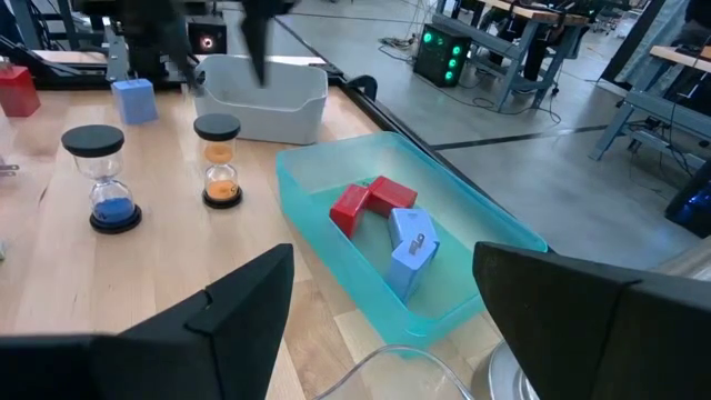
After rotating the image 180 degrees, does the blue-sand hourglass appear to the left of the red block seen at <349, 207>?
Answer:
No
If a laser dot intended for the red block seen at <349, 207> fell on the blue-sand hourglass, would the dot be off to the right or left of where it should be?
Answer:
Left
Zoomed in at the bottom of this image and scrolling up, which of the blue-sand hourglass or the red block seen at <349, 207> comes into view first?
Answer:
The red block
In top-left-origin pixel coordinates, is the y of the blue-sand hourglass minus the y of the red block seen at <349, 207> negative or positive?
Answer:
Negative
